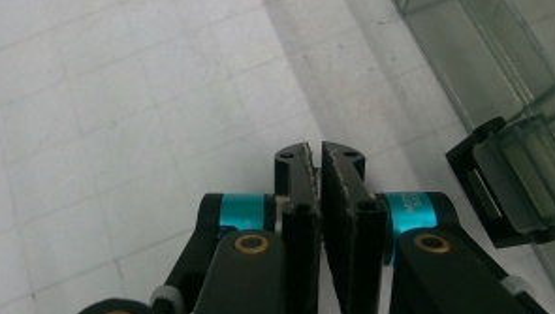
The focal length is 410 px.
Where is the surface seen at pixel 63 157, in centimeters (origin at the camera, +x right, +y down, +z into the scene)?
(-6.4, 0.0, 12.1)

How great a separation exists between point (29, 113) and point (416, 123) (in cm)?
11.7

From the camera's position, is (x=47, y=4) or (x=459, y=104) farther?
(x=47, y=4)

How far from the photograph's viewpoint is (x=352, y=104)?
11.9 cm

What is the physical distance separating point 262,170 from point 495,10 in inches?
2.64

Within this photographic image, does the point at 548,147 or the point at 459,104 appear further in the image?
the point at 459,104

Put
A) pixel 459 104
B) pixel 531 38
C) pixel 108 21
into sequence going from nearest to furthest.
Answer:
pixel 531 38
pixel 459 104
pixel 108 21

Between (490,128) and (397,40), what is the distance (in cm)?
4.8

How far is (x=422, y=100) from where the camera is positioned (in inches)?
4.65

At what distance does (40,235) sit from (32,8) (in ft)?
0.254

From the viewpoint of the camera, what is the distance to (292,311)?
0.079 m

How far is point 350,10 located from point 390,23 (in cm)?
1.3

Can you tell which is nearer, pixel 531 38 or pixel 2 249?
pixel 531 38

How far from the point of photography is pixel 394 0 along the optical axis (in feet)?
0.412

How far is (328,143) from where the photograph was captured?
9.4 centimetres

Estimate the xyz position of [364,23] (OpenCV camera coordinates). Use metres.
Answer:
(0.027, -0.041, 0.126)

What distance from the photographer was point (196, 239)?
0.261 ft

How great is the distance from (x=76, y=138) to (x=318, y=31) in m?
0.081

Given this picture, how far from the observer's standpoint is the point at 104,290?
0.357 feet

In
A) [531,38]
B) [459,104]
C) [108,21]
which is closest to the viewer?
[531,38]

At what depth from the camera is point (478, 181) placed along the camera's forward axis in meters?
0.098

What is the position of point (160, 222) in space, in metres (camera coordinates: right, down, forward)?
(-0.032, 0.018, 0.113)

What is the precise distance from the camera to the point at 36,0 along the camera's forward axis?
137mm
